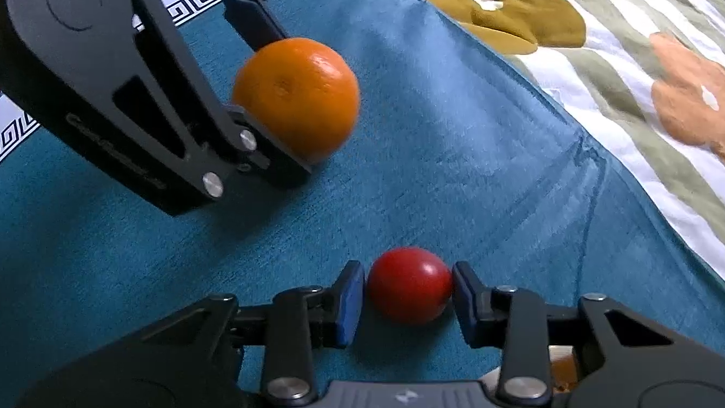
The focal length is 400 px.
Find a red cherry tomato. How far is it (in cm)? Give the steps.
Position in the image: (410, 283)
Endpoints: (372, 266), (446, 303)
Apparent size = √((446 − 372)² + (303 − 266)²) = 83 px
Actual size ≈ 2.9 cm
Depth = focal length × actual size ÷ apparent size = 400 × 2.9 ÷ 83 = 14.0 cm
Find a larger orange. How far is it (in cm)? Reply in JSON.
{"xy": [296, 85], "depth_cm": 15.0}
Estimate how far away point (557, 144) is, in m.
0.213
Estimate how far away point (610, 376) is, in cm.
5.6
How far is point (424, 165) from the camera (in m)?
0.197
